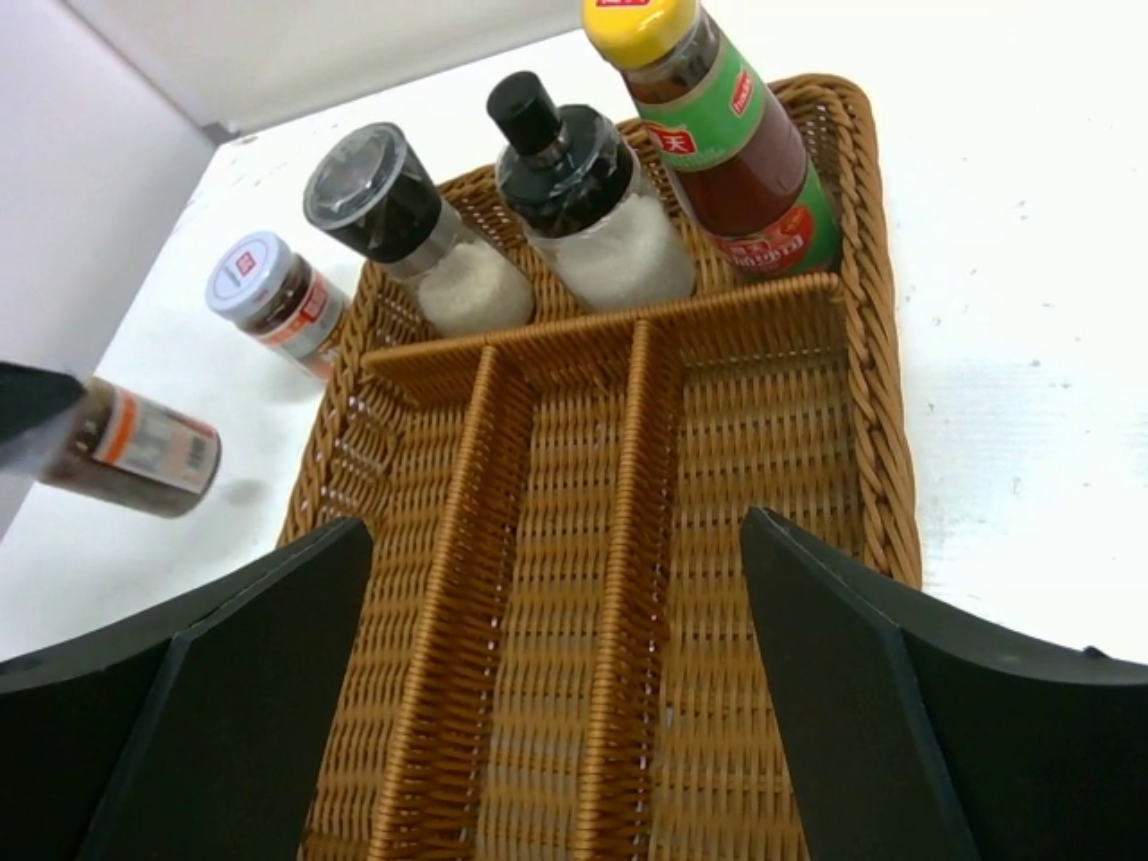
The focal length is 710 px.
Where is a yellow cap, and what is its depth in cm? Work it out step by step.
Location: (632, 34)
Opposite edges: (587, 34), (686, 34)
Apparent span = 686 - 587 = 99 px
Real span ≈ 2.8 cm
Depth = focal length · real span / apparent span = 710 · 2.8 / 99 = 20.1 cm
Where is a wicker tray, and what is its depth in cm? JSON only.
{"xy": [556, 698], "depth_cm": 31.4}
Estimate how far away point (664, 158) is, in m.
0.250
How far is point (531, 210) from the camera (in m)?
0.307
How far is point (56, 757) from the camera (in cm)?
6.1
